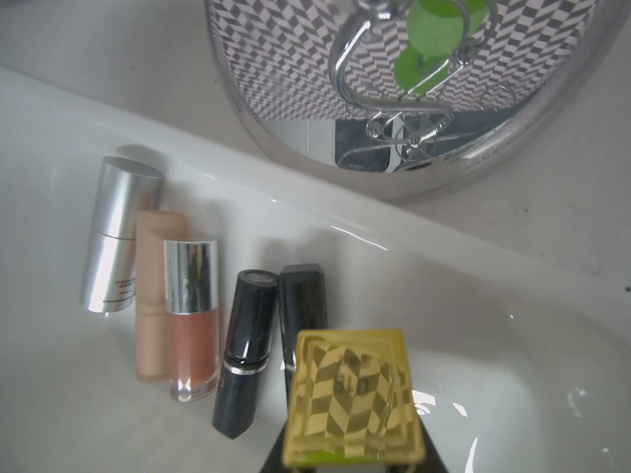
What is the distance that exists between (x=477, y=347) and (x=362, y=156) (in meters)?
0.09

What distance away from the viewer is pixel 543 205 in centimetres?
9.1

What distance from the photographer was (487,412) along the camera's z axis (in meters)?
0.10

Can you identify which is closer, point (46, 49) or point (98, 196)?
point (98, 196)

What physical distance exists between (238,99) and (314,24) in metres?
0.04

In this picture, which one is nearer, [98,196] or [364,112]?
[364,112]

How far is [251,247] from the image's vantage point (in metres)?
0.14

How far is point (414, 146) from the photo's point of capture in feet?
0.33

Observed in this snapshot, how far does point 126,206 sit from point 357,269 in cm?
11.9

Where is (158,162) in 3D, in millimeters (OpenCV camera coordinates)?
(-84, -37, 152)

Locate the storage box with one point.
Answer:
[21,135]

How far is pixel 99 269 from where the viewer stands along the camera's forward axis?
14.7 centimetres

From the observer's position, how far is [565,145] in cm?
8.8

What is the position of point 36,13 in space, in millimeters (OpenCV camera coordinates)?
(-168, -125, 181)

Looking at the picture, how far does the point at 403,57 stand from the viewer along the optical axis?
0.09 m

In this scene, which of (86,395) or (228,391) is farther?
(86,395)

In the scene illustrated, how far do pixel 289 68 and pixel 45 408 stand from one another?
19.6cm

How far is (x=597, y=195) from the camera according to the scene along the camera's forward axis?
85mm
